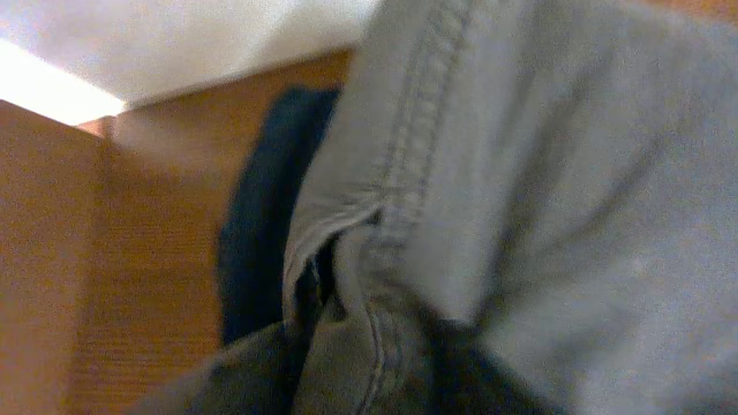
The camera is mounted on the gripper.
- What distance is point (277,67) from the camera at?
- About 0.287m from the camera.
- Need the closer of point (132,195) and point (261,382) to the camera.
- Point (261,382) is the nearer one.
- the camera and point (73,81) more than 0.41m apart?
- No
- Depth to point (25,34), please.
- It's 0.249m away.
